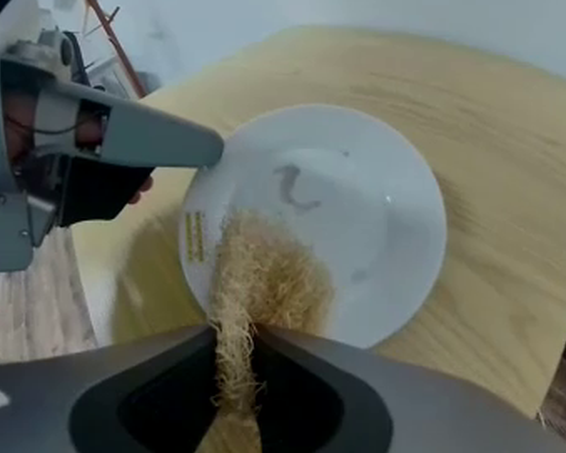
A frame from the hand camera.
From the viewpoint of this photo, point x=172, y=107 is 32 cm away.
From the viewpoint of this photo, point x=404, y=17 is 35 cm away.
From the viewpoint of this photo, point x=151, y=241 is 17 cm away.
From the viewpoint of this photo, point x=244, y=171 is 16 cm away.
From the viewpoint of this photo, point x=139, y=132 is 10 cm away.
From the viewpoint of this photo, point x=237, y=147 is 15 cm away.
